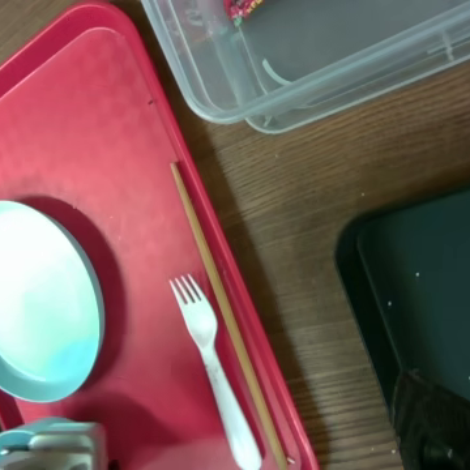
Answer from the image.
Prompt: How much farther forward along the gripper's pointing direction is the white fork located at (199, 313) than the fingertips? Report lengths in cm. A rough figure will do. Spell it out.
Response: Nineteen centimetres.

Prompt: How far is the red tray located at (59, 139) in front of your fingers, counting only the direction they point? Report lengths in cm. A rough figure will do. Spell it out.
Response: Twenty-eight centimetres.

Prompt: Measure the sideways offset of the red tray located at (59, 139) from the jaws. Report lengths in cm. A rough figure will do. Spell it out.
Response: Eleven centimetres left.

